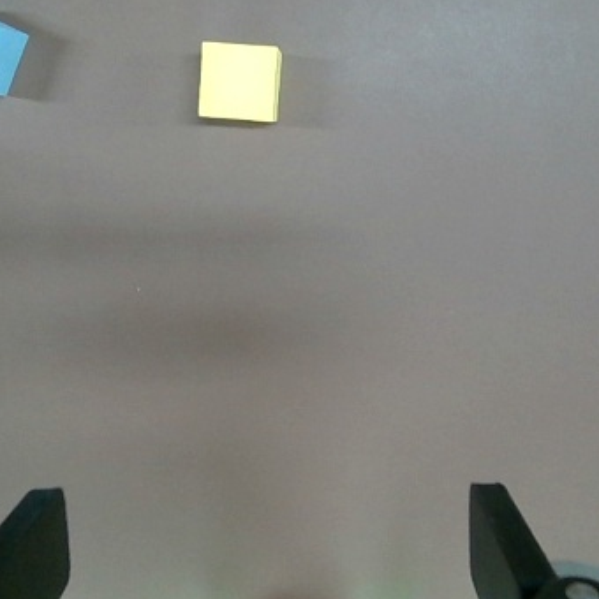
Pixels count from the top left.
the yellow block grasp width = 0.06 m
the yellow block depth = 0.55 m
